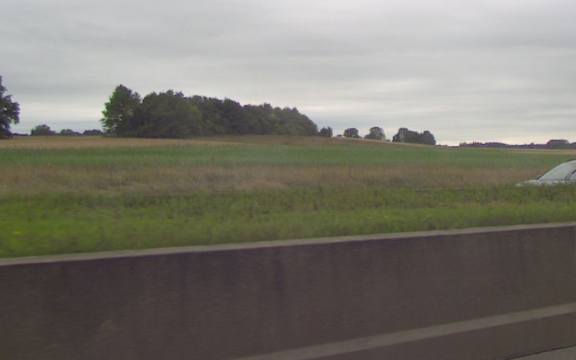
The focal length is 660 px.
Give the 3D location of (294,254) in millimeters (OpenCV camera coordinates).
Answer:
(40, 441, 4087)

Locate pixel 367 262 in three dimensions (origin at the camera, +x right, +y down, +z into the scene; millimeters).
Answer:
(529, 523, 4382)

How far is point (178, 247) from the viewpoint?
3927 mm

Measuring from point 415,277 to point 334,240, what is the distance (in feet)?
2.17

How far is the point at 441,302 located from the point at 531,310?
3.15 feet

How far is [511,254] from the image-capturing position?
503 cm

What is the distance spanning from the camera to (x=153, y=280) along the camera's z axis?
3.64 m

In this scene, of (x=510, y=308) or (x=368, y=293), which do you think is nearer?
(x=368, y=293)

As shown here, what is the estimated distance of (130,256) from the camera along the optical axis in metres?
3.64

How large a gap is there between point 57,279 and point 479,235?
3074 millimetres

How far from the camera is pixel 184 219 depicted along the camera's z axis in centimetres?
493

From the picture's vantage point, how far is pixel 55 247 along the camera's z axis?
3.60m

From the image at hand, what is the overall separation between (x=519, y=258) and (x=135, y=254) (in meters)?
3.02

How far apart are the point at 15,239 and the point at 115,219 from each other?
3.56 ft

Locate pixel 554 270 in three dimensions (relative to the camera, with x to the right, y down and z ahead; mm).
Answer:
(2122, 688, 5252)

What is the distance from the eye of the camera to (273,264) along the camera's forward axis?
4.04 m

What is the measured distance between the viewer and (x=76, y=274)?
3429 millimetres

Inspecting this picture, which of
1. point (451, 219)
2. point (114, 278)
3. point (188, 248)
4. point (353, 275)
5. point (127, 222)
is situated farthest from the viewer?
point (451, 219)

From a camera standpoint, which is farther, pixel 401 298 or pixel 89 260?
pixel 401 298

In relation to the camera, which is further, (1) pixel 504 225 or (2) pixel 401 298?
(1) pixel 504 225

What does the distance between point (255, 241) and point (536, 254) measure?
2.40m

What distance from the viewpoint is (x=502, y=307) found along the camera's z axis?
16.3 ft

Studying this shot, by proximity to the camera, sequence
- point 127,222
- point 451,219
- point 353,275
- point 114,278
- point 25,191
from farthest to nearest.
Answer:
point 25,191, point 451,219, point 127,222, point 353,275, point 114,278
